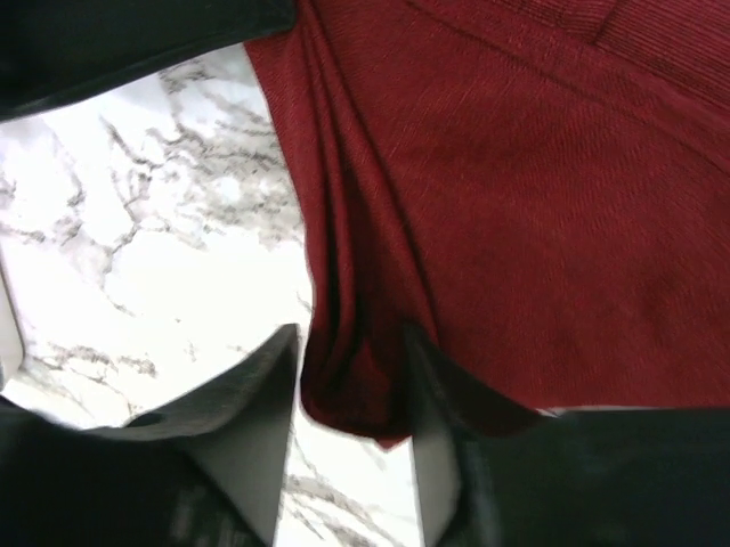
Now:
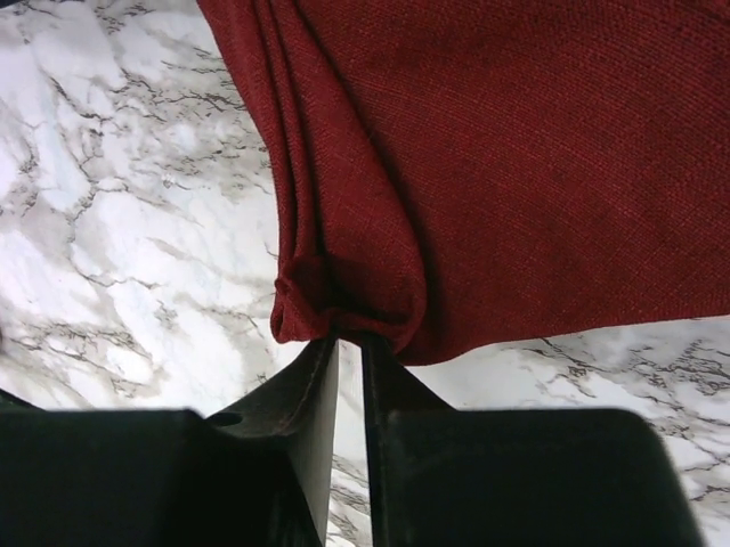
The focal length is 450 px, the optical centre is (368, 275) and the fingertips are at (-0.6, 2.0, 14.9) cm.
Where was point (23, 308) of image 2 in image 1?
[51, 329]
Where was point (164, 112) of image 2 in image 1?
[212, 165]
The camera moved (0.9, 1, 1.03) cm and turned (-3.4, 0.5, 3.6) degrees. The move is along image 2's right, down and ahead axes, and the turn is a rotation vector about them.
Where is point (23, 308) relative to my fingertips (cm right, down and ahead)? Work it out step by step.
Same point in image 1: (51, 329)
Lens distortion: small
With the camera's turn undone = (51, 329) rotated by (3.4, -0.5, -3.6) degrees = (50, 322)
Parallax in x = 50 - 23 = 27 px
Pixels from centre = 50 - 368 = -318 px
Depth = (focal length × move right - pixels from centre × move ahead) / parallax = (450 × 0.9 - (-318) × 1.03) / 27 = (405 - (-327.54)) / 27 = 732.54 / 27 = 27.1 cm
Right of the camera ≈ -21.1 cm
Down from the camera ≈ 2.0 cm
From the fingertips = (right, down, depth) - fingertips = (-21.1, 2.0, 27.1) - (-0.6, 2.0, 14.9) = (-20.5, 0.0, 12.2) cm
Would closing now pinch that exact spot? no
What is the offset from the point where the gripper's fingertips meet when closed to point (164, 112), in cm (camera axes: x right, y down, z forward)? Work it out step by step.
Same point in image 1: (212, 165)
Lens distortion: small
With the camera's turn undone = (212, 165) rotated by (3.4, -0.5, -3.6) degrees = (197, 146)
Parallax in y = 146 - 112 = 34 px
Pixels from centre = 146 - 275 = -129 px
Depth = (focal length × move down - pixels from centre × move ahead) / parallax = (450 × 1 - (-129) × 1.03) / 34 = (450 - (-132.87)) / 34 = 582.87 / 34 = 17.1 cm
Right of the camera = (x - centre x) × depth / focal length = (164 - 368) × 17.1 / 450 = -7.8 cm
Down from the camera = (y - centre y) × depth / focal length = (112 - 275) × 17.1 / 450 = -6.2 cm
From the fingertips = (right, down, depth) - fingertips = (-7.8, -6.2, 17.1) - (-0.6, 2.0, 14.9) = (-7.2, -8.2, 2.2) cm
Would closing now pinch that exact spot? no
